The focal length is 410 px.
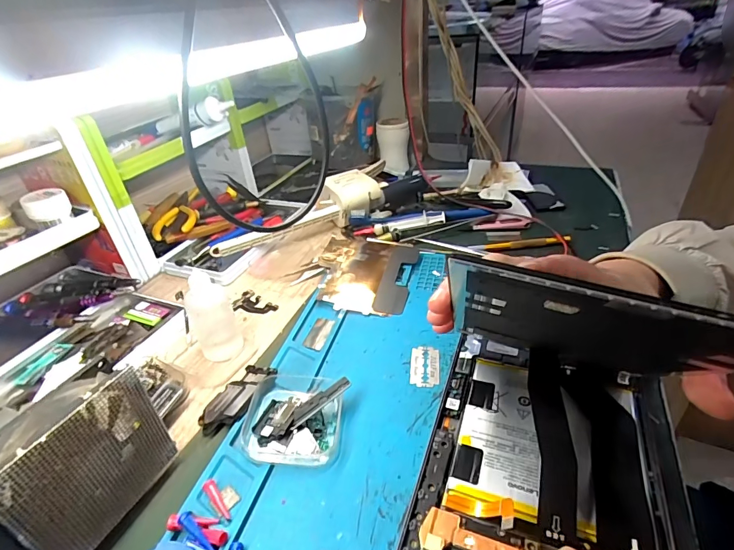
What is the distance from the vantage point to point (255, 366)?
33.7 cm

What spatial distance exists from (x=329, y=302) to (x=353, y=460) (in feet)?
0.528

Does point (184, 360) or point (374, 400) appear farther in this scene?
point (184, 360)

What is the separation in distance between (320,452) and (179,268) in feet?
0.972

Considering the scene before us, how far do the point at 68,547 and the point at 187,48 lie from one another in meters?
0.267

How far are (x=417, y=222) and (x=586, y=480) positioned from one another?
0.328 meters

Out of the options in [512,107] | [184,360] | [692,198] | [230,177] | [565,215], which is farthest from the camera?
[512,107]

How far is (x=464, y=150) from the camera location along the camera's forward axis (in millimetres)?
1274

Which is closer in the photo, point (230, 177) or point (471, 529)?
point (471, 529)

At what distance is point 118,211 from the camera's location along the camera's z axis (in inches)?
16.49

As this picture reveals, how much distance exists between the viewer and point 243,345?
0.364 metres

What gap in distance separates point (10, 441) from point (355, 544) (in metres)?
0.178

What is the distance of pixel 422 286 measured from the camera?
40.9 cm

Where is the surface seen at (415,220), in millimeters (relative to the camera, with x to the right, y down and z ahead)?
(59, -67, 499)

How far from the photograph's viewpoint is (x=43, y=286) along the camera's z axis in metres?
0.444

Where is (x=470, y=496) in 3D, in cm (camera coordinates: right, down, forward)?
(5.9, 12.6, 23.1)

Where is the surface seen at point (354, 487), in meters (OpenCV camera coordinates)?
(-0.008, 0.129, 0.247)

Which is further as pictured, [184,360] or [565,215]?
[565,215]

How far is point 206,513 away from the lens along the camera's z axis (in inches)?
9.28

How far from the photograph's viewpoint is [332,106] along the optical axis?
0.621 metres

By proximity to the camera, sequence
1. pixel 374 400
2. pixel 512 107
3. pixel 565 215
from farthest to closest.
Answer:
1. pixel 512 107
2. pixel 565 215
3. pixel 374 400

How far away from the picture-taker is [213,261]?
477 millimetres

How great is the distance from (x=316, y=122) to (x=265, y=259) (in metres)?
0.273
